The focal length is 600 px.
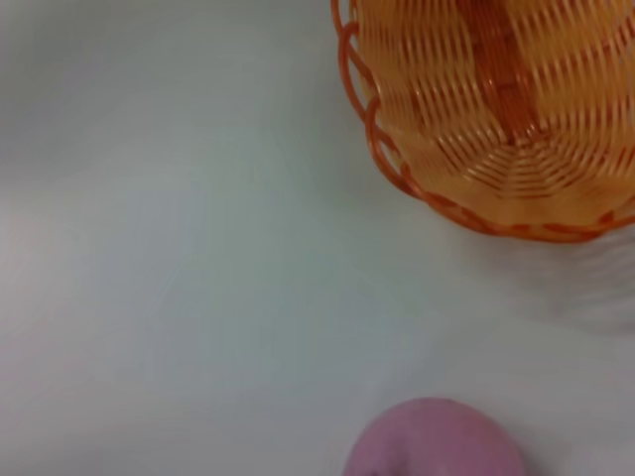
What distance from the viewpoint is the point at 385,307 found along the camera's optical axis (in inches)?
8.82

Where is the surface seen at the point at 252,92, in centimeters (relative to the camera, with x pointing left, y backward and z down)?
(3.2, -26.7, -6.5)

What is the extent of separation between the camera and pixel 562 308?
0.699 ft

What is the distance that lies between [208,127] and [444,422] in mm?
157

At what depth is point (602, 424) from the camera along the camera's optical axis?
20.0 cm

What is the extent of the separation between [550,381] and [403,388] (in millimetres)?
50

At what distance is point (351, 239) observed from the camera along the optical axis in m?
0.236

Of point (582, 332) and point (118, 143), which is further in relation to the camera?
point (118, 143)

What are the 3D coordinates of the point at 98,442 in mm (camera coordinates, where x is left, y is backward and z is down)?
(85, -229, 77)

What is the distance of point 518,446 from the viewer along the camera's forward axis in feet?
0.666

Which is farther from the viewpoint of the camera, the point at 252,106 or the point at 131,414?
the point at 252,106

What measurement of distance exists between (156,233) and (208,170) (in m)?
0.035

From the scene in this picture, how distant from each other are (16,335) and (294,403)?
0.393 feet

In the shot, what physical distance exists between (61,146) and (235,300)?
11.5cm

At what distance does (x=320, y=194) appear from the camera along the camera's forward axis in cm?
24.6

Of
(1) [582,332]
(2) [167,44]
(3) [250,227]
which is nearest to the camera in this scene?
(1) [582,332]

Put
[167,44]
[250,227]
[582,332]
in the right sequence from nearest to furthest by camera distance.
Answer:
[582,332]
[250,227]
[167,44]

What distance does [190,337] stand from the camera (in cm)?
23.4

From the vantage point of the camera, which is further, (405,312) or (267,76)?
(267,76)

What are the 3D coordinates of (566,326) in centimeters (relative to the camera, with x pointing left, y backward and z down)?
(-8.4, -21.1, 3.0)

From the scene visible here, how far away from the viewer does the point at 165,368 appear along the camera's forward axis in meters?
0.232

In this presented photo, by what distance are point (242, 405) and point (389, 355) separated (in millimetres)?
57

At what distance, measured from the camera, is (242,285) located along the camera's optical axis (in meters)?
0.237
